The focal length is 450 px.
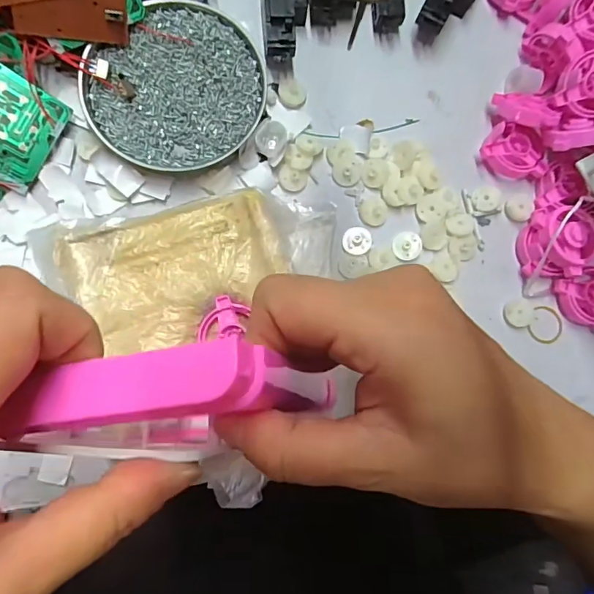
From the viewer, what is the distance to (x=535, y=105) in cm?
36.4

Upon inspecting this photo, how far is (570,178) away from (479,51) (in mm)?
139

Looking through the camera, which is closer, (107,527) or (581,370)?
(107,527)

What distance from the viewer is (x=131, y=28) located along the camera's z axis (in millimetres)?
346

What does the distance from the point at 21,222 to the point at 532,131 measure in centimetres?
41.4

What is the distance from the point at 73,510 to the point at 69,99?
344 mm

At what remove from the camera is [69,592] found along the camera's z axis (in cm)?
36.8

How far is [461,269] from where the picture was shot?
37.1cm

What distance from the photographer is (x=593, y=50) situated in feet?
1.138

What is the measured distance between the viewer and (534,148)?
37.5 centimetres

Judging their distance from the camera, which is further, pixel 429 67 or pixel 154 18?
pixel 429 67

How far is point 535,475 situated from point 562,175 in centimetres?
31.7

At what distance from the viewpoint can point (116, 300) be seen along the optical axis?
1.045ft

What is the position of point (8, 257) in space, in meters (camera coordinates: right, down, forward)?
(-0.214, -0.029, 0.337)

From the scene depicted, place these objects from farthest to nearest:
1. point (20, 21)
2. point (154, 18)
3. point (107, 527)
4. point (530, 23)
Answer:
point (530, 23), point (154, 18), point (20, 21), point (107, 527)

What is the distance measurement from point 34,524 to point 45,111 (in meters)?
0.316

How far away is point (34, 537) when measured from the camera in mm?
116

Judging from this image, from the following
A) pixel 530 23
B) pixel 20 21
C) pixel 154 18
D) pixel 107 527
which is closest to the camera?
pixel 107 527

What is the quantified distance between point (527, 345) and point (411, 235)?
0.433 feet

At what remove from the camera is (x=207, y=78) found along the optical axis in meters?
0.359

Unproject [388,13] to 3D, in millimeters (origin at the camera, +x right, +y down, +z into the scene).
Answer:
(75, -232, 371)

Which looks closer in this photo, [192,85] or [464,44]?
[192,85]

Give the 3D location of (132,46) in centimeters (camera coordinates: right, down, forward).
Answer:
(-12.7, -19.4, 35.0)
